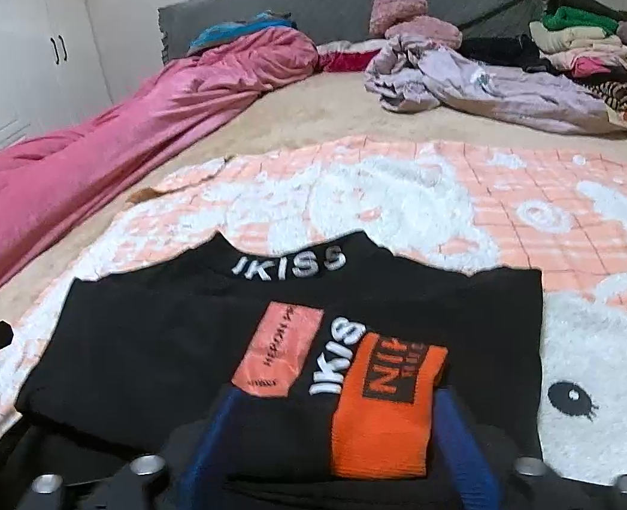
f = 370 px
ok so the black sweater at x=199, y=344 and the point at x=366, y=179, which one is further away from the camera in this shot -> The point at x=366, y=179.
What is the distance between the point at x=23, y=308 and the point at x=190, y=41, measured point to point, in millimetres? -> 2030 mm.
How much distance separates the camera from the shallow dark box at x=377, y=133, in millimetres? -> I can't answer that: there isn't a shallow dark box in the photo.
